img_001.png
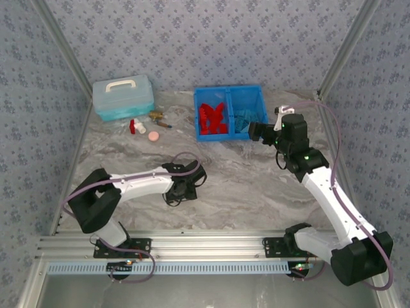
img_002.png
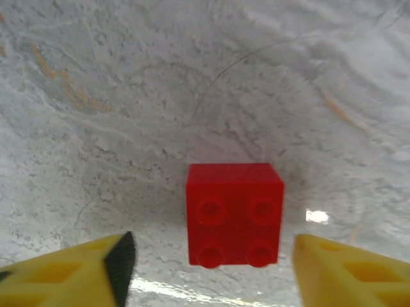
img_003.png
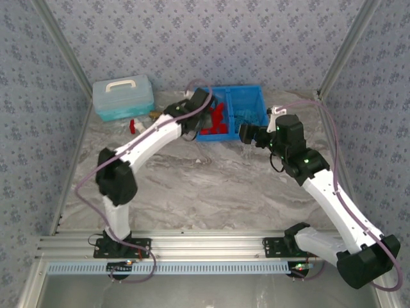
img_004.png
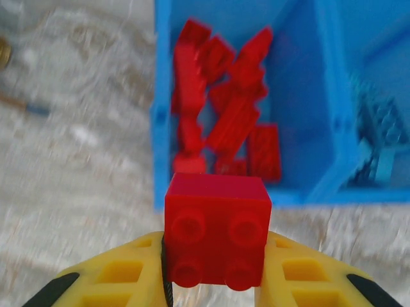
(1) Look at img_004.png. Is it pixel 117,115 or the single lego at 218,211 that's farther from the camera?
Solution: pixel 117,115
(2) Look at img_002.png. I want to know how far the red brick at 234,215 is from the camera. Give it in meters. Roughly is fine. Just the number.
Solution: 0.08
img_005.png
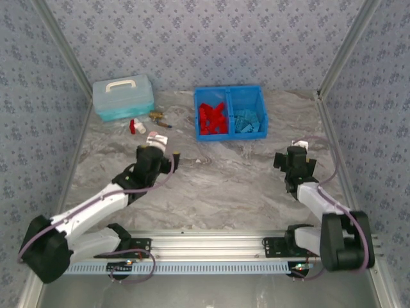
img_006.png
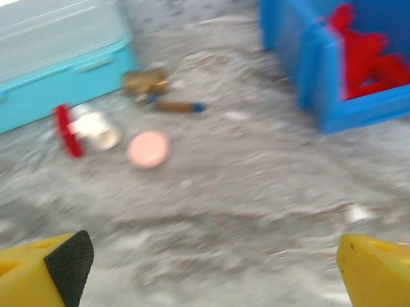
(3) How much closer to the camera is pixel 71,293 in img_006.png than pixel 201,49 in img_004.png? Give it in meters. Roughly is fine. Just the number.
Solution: 0.20
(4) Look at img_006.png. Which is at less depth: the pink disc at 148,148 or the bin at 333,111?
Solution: bin
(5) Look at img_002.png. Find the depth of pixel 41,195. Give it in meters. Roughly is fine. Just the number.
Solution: 0.10
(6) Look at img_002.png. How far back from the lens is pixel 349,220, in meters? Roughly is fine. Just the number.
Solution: 0.10
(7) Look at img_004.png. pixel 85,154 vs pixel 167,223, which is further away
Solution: pixel 85,154
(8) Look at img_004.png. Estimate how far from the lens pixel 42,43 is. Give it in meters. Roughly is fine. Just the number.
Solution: 0.29
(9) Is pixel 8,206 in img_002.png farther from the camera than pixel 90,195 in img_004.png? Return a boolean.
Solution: false
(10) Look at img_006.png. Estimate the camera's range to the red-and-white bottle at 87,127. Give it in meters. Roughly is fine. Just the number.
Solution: 0.31
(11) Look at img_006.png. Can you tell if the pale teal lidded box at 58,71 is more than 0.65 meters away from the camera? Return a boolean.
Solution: false
